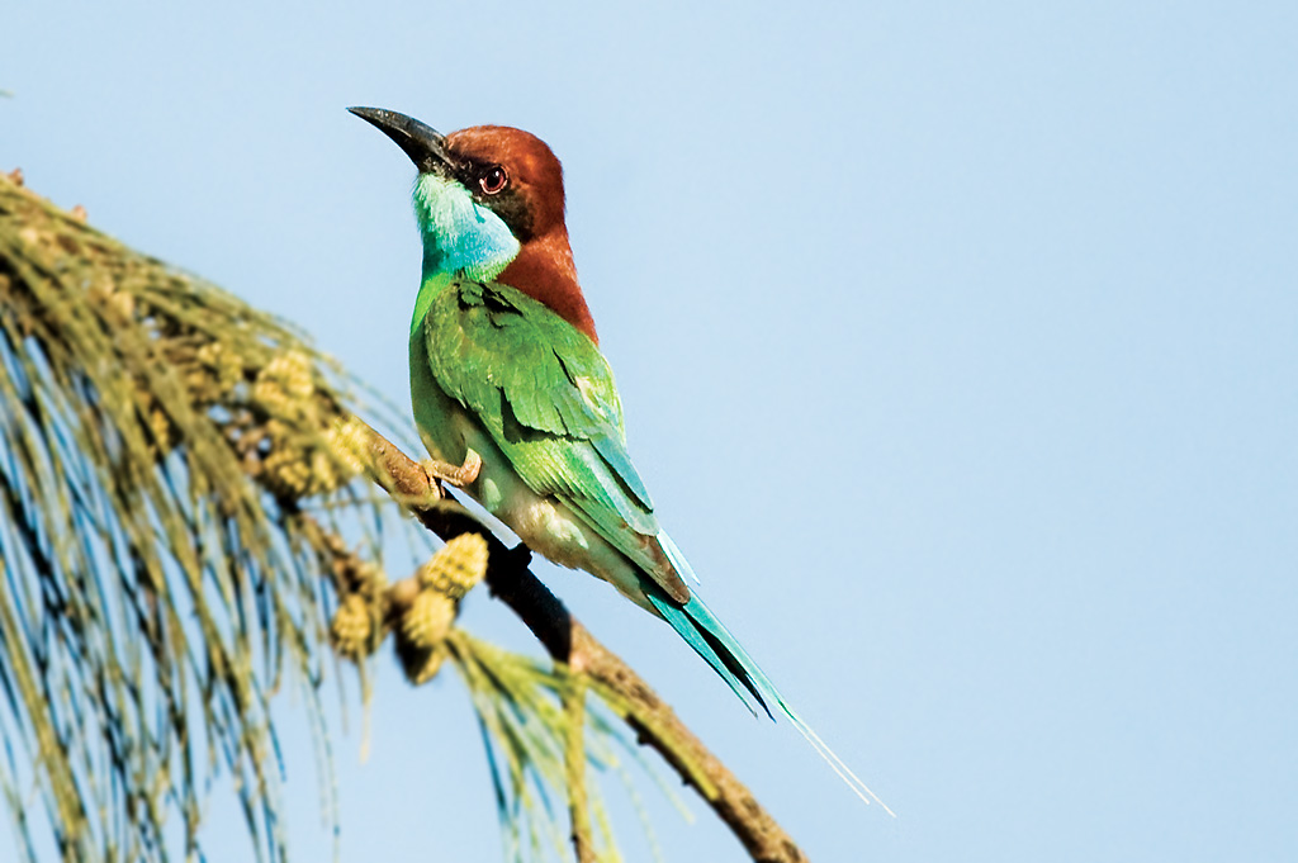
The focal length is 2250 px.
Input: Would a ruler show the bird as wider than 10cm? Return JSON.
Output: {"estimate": false}
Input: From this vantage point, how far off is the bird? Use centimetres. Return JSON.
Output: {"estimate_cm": 60.9}
